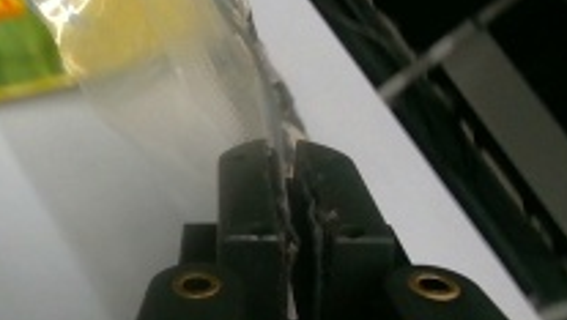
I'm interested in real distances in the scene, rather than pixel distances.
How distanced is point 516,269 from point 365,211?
6.411 ft

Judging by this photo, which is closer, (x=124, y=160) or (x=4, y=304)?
(x=4, y=304)

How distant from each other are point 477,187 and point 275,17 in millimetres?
1712

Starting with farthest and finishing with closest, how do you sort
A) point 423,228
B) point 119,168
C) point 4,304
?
1. point 423,228
2. point 119,168
3. point 4,304

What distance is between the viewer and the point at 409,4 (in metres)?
2.077

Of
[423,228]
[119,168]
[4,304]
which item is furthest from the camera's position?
[423,228]

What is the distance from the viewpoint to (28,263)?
0.199 metres

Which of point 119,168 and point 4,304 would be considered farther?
point 119,168

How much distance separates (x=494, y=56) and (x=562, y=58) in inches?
6.56

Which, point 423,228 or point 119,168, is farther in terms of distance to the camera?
point 423,228

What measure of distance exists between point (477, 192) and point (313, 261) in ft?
6.538

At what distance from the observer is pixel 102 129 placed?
25.4cm

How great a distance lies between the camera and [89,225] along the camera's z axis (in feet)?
0.734

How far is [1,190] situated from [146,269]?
0.063 meters

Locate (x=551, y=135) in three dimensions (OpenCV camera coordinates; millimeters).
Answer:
(685, -63, 1613)

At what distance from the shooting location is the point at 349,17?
1995mm

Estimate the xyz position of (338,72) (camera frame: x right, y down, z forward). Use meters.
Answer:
(0.037, -0.061, 0.425)

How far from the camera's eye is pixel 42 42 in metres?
0.233

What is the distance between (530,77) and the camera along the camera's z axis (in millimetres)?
1668

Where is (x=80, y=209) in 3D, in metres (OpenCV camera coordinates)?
(-0.079, 0.019, 0.226)

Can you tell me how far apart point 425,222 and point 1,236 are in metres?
0.274

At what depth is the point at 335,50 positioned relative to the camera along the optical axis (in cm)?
44.1

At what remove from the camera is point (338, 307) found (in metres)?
0.079
